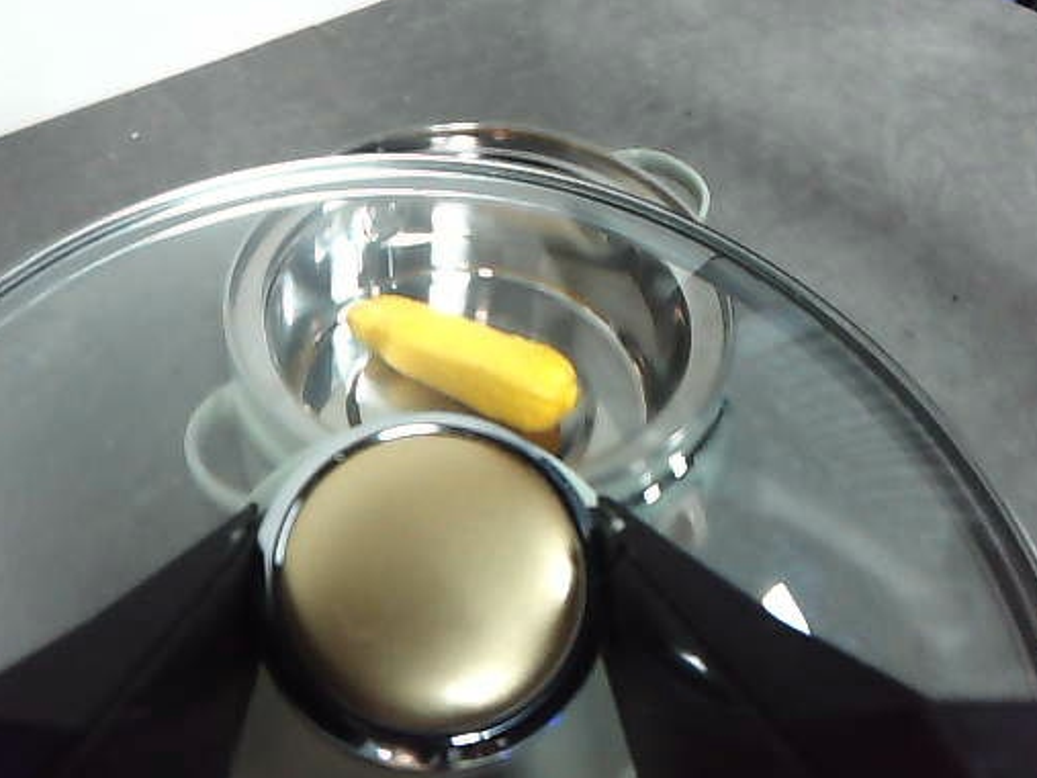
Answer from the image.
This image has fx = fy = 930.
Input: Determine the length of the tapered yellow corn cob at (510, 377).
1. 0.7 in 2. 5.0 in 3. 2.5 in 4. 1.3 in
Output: 2. 5.0 in
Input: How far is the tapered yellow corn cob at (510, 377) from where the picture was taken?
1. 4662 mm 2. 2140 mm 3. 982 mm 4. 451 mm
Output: 4. 451 mm
